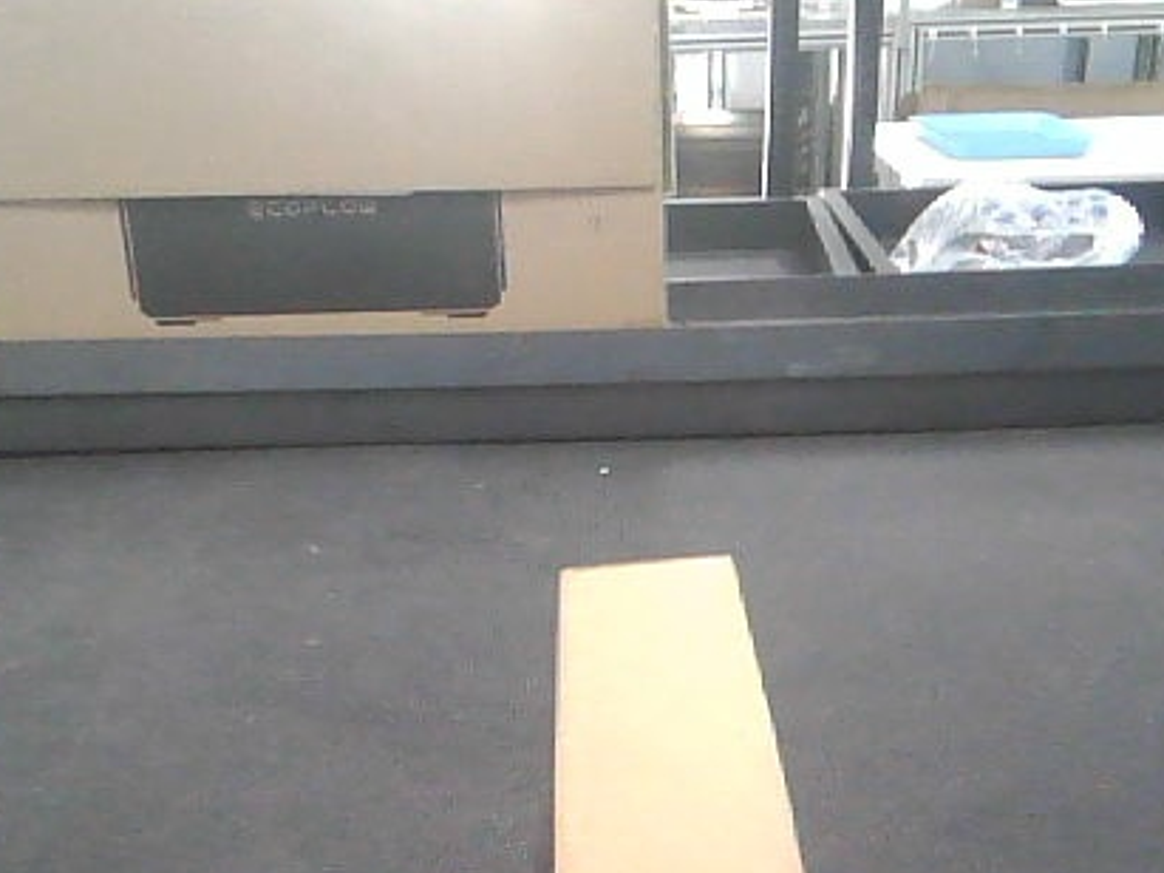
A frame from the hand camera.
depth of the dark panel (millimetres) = 905
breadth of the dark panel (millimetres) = 73
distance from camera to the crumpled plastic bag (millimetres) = 1601
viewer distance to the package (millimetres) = 338
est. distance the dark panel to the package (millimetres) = 670
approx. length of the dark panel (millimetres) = 242
